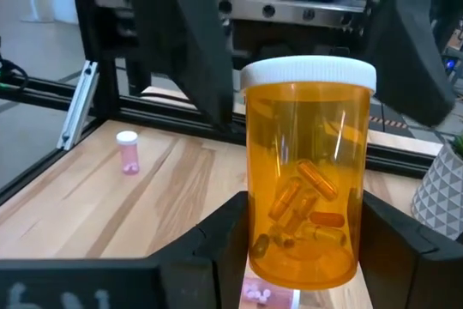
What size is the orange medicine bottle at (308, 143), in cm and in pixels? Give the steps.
Physical size ≈ 6.9 cm
Opposite edges: (308, 56), (308, 288)
Size in pixels = 288 - 56 = 232 px
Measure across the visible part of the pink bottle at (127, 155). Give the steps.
Physical size ≈ 6.8 cm
Opposite edges: (126, 130), (129, 174)
Size in pixels = √((129 - 126)² + (174 - 130)²) = 44 px
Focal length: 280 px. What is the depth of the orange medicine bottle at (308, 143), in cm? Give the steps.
Distance from the camera = focal length × physical size / size in pixels = 280 × 6.9 / 232 = 8.3 cm
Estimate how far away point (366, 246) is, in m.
0.085
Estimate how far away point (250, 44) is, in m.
0.156
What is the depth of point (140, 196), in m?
0.391
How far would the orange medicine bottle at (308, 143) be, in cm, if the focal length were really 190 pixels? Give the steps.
Distance from the camera = focal length × physical size / size in pixels = 190 × 6.9 / 232 = 5.7 cm
